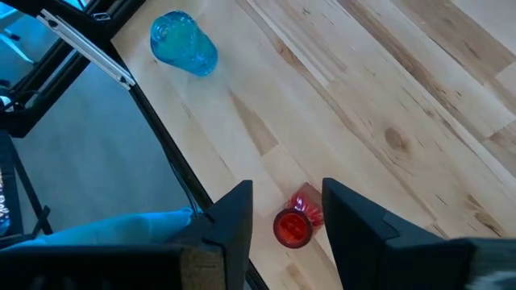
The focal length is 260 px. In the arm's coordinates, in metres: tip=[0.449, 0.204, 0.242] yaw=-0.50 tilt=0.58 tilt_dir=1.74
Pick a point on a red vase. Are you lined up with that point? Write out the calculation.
Red vase: at (292, 227)
Where the gripper would land: (342, 174)
Offset right in the image ≈ -0.037 m
Offset up in the image ≈ -0.047 m
Image right, in the arm's axes = (cos(yaw), sin(yaw)) = (cos(-0.50), sin(-0.50)) = (0.878, -0.479)
Image up, in the arm's axes = (-sin(yaw), cos(yaw)) = (0.479, 0.878)
Move = offset right × image right + offset up × image up = -0.037 × (0.878, -0.479) + (-0.047) × (0.479, 0.878) = (-0.055, -0.024) m
Target = tip + move = (0.449, 0.204) + (-0.055, -0.024) = (0.394, 0.180) m
Length of the move = √((-0.055)² + (-0.024)²) = 0.060 m
Lined up (within 0.02 m)? 0.060 ≥ 0.02, so no
